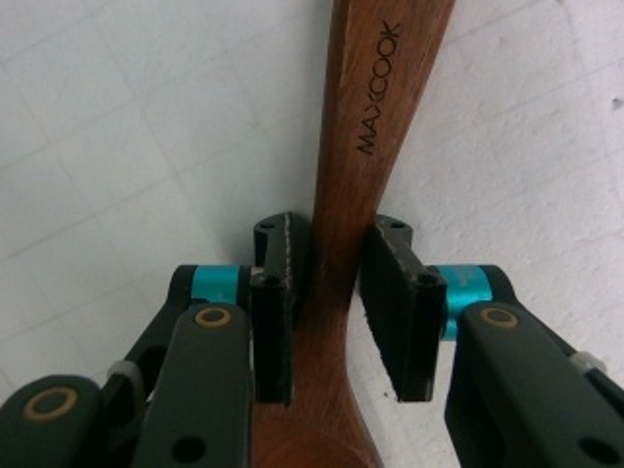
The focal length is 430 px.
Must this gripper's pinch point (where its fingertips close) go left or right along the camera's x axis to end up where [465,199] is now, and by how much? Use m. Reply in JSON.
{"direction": "right", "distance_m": 0.034}

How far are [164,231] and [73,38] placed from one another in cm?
4.6

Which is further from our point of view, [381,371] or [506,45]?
[381,371]

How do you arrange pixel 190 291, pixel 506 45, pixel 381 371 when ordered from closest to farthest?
pixel 190 291
pixel 506 45
pixel 381 371

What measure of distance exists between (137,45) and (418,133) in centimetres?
6.5

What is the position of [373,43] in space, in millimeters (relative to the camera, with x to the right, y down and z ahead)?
(10, -32, 72)

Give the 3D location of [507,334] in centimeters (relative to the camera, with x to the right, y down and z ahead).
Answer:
(2.6, 1.3, 5.7)

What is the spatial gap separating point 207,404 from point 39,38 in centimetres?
8.9

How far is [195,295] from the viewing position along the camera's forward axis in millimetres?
64

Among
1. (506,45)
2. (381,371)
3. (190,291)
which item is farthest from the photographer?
(381,371)

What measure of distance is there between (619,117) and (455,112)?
3.6 centimetres

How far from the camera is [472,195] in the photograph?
0.101 m

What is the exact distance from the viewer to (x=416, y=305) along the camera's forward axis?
0.207 ft

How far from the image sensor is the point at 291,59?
91mm

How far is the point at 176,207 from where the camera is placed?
0.323ft

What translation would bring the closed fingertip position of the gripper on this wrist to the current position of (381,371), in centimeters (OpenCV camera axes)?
(1.7, 3.0, 0.2)

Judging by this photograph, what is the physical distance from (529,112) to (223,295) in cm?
7.8

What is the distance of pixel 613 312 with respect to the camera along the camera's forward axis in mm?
110

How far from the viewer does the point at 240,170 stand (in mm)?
97

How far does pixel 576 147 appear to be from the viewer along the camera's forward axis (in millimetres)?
99

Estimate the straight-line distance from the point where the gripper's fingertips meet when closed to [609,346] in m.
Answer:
0.078

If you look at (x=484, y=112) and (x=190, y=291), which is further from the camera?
(x=484, y=112)

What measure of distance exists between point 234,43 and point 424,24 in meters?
0.039

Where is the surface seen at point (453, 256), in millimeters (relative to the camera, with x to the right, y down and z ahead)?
(34, 5, 105)

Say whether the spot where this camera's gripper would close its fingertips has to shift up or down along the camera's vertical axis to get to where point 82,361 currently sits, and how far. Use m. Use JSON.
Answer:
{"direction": "down", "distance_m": 0.028}

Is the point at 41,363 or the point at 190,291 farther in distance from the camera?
the point at 41,363

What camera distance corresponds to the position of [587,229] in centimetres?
10.4
